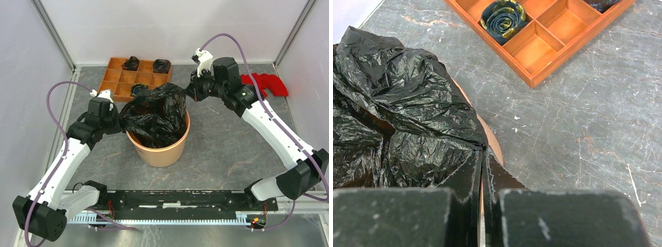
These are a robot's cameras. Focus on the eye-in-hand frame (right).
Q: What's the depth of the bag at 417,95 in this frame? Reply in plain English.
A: 16 centimetres from the camera.
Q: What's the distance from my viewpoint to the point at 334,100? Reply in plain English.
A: Estimated at 23 centimetres.
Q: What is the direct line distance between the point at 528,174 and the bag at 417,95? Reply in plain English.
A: Close to 31 centimetres.
